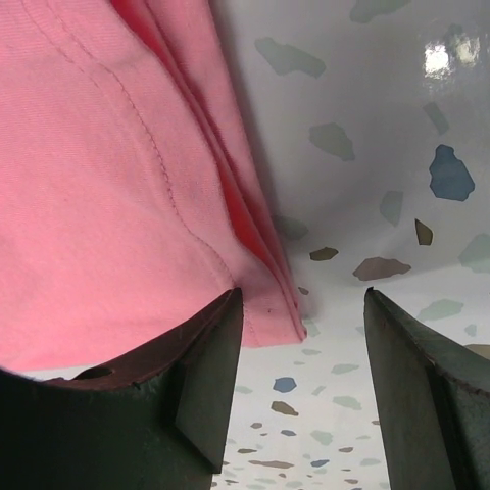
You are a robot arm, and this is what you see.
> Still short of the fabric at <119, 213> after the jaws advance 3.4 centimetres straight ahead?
no
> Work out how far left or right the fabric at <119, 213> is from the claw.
left 2.4 inches
